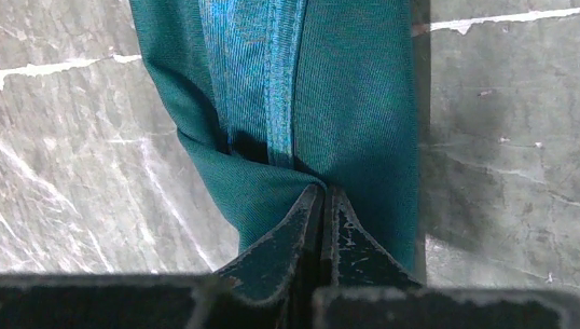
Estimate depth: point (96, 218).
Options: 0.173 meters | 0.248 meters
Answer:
0.248 meters
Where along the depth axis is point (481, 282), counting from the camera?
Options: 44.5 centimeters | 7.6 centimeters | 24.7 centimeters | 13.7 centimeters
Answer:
13.7 centimeters
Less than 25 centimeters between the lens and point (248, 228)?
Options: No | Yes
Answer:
Yes
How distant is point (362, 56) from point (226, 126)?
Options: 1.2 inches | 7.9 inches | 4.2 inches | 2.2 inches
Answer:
2.2 inches
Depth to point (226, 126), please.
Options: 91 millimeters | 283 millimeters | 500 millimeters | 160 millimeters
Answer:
160 millimeters
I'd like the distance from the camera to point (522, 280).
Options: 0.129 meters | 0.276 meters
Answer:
0.129 meters
